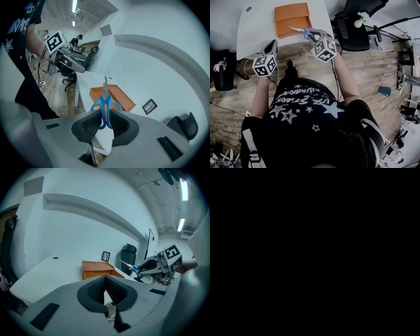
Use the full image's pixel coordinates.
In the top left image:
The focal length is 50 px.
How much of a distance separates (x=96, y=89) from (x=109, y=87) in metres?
0.128

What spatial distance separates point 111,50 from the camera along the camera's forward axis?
1163mm

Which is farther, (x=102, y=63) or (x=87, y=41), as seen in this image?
(x=87, y=41)

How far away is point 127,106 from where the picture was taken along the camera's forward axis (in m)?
0.364

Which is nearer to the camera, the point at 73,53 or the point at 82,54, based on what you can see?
the point at 73,53

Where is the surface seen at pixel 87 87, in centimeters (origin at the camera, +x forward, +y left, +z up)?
(47.3, 17.6, -3.3)

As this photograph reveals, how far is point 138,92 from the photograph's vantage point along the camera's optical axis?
2.305ft

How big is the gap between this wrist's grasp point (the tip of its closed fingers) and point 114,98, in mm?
307

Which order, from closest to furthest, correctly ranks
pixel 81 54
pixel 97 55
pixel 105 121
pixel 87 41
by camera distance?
pixel 105 121 < pixel 97 55 < pixel 81 54 < pixel 87 41

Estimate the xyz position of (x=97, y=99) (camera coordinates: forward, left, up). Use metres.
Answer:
(0.324, 0.052, -0.100)

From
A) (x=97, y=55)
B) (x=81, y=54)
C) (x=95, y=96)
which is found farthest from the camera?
(x=81, y=54)

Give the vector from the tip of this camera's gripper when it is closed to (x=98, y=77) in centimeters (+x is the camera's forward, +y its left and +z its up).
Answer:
(65.0, 10.1, 15.4)

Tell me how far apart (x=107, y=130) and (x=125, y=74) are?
35.35 inches

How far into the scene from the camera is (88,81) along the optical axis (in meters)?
0.569

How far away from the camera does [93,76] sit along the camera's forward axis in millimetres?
720

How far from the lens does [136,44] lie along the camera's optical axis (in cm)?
72.1

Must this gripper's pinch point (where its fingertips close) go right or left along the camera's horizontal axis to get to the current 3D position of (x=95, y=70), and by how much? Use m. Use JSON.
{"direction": "left", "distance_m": 0.280}

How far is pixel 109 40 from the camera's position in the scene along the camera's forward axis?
3.238ft

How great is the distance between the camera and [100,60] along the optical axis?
47.87 inches

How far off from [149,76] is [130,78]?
0.315 metres

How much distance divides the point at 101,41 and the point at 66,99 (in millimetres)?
1992

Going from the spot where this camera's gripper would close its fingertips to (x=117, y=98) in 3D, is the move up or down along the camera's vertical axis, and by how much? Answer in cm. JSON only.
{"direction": "down", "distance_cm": 6.4}

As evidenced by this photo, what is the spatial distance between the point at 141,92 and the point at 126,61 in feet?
2.096

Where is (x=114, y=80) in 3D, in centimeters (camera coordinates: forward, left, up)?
(104.8, -20.7, 7.7)

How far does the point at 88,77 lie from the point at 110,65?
78.1 cm

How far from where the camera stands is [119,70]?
101.3cm

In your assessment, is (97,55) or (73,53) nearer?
(97,55)
